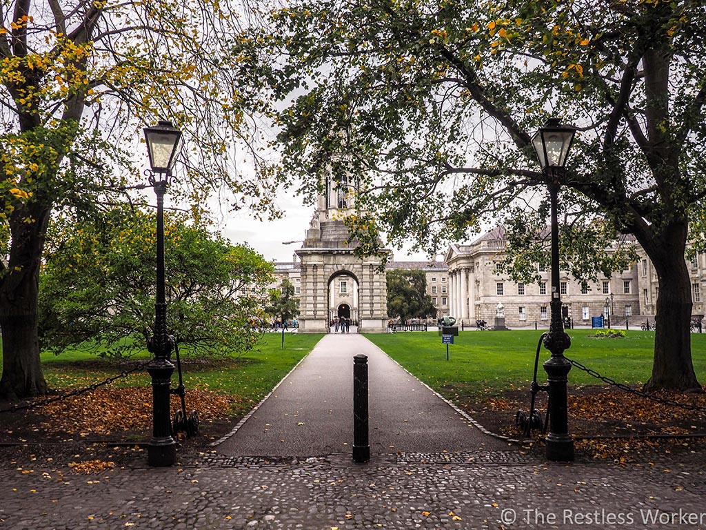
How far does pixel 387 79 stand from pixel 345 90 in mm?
913

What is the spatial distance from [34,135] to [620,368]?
17332mm

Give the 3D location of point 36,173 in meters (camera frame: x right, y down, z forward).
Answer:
(-4.93, -1.42, 8.33)

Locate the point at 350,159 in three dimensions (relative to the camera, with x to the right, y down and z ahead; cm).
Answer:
(-5, -236, 1195)

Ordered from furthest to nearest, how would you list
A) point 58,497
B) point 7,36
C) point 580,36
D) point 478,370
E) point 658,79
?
point 478,370, point 658,79, point 7,36, point 580,36, point 58,497

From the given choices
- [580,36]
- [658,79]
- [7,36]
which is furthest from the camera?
[658,79]

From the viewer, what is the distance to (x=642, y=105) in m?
10.1

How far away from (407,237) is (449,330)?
841cm

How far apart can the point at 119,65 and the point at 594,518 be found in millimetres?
9664

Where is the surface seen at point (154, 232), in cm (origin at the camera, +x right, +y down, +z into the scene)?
(-460, -74, 1241)

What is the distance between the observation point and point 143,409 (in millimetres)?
10086

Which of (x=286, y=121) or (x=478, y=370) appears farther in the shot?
(x=478, y=370)

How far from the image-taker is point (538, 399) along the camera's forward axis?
11.0 m

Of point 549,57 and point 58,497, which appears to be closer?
point 58,497

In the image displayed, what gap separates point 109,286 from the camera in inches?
670

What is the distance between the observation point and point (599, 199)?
1041 centimetres

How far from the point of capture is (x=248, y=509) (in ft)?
16.7

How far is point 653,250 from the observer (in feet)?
36.4

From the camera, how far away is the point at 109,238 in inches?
467

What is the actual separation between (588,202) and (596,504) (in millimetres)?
9233

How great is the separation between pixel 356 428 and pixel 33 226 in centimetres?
755

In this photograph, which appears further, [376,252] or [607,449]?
[376,252]

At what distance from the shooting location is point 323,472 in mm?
6277
